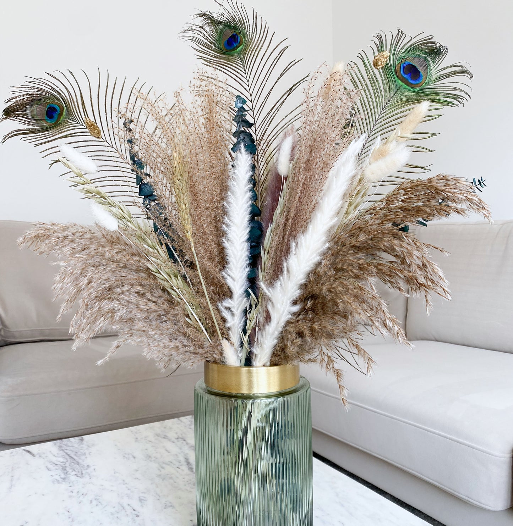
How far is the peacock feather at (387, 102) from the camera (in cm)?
61.2
